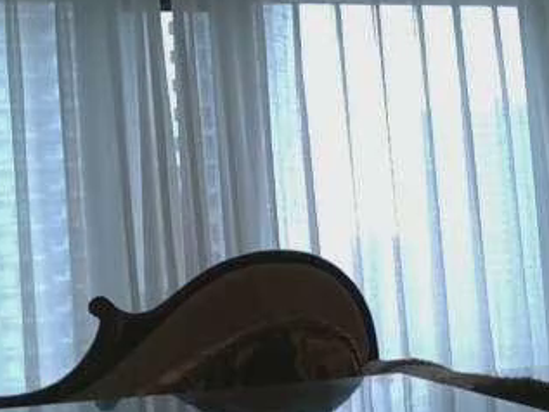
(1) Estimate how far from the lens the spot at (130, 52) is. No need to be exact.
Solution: 2.7 meters.
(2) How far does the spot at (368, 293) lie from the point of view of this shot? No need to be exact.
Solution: 2.6 meters.
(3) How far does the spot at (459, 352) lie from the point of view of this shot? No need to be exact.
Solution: 2.7 meters.
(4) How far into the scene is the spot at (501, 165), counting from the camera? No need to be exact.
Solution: 2.8 meters.
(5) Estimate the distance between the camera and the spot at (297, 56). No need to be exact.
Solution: 2.8 meters.
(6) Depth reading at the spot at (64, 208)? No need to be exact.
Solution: 2.5 meters.
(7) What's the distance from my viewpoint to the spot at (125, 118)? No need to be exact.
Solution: 2.6 meters.
